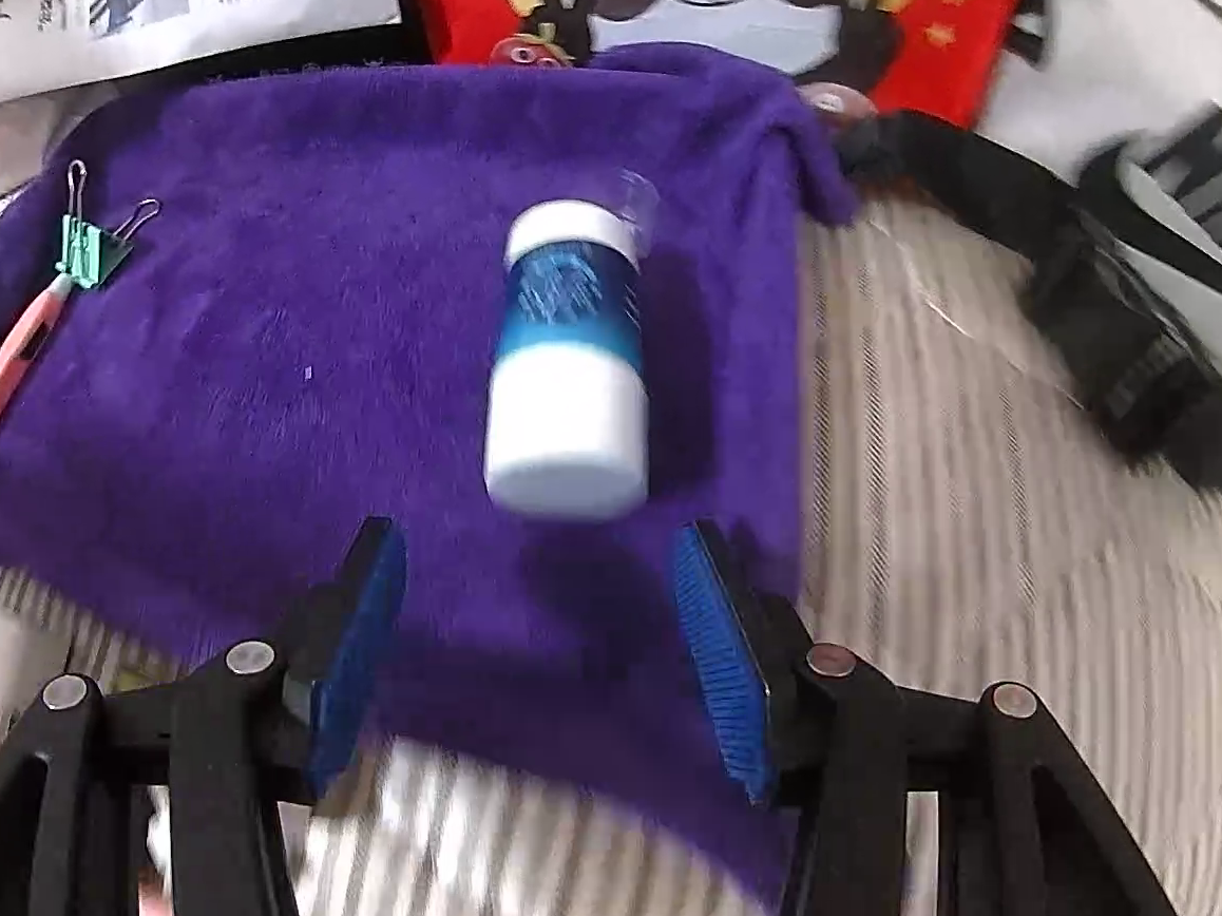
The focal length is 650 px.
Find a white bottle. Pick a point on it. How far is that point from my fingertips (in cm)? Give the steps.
Where the fingertips would meet: pixel (545, 548), depth ≈ 12.9 cm
White bottle: pixel (570, 405), depth ≈ 13.7 cm
Ahead = object depth − fingertip depth = 13.7 − 12.9 = 0.8 cm
Right of the fingertips ≈ 0.5 cm
Down from the fingertips ≈ -2.9 cm
Distance = √(ahead² + right² + down²) = √(0.8² + 0.5² + (-2.9)²) = 3.0 cm
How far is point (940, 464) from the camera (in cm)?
15.7
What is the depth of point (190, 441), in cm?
18.2
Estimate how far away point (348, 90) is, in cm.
23.5
